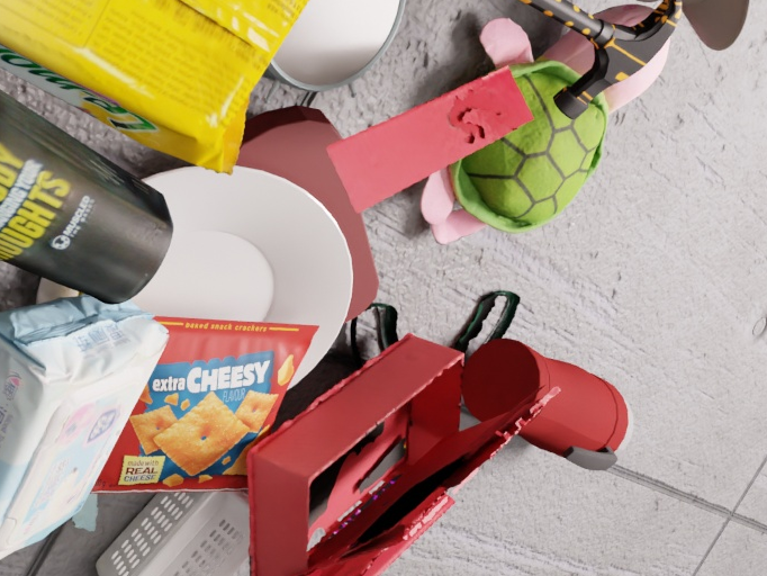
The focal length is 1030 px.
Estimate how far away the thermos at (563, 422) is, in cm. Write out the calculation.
Edges: (464, 365), (626, 434)
Actual span across the line of sight ≈ 16.0 cm
Apparent span = sqrt((626 - 464)^2 + (434 - 365)^2) = 176 px
Depth = focal length * actual span / apparent span = 1030 * 16.0 / 176 = 93.6 cm
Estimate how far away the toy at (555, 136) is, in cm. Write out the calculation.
Edges: (520, 26), (439, 243)
Actual span across the line of sight ≈ 17.8 cm
Apparent span = sqrt((520 - 439)^2 + (243 - 26)^2) = 232 px
Depth = focal length * actual span / apparent span = 1030 * 17.8 / 232 = 79.0 cm
